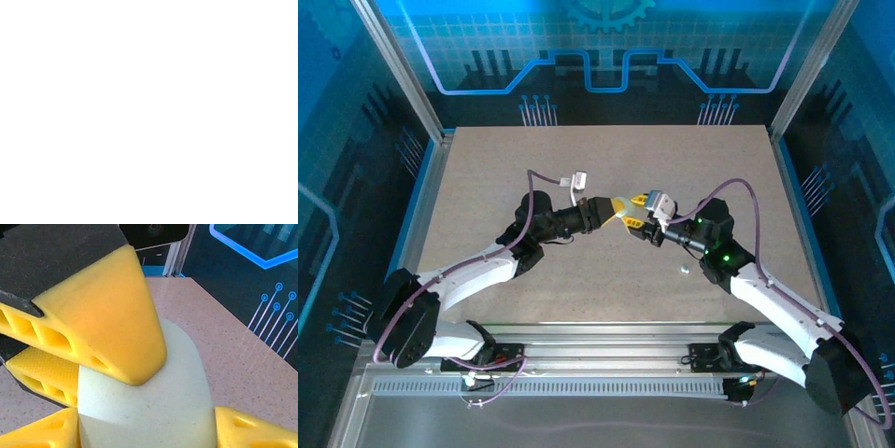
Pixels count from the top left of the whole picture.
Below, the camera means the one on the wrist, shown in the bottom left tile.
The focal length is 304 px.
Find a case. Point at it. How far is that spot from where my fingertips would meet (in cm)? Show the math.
Where the fingertips would meet: at (148, 425), depth ≈ 9.3 cm
Case: at (154, 427), depth ≈ 8.3 cm
Ahead = object depth - fingertip depth = 8.3 - 9.3 = -1.0 cm
Right of the fingertips ≈ 0.2 cm
Down from the fingertips ≈ -0.3 cm
Straight-line distance = √(ahead² + right² + down²) = √((-1.0)² + 0.2² + (-0.3)²) = 1.1 cm
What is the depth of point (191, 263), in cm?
89.7
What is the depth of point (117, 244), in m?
0.09
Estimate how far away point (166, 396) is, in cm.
8.8
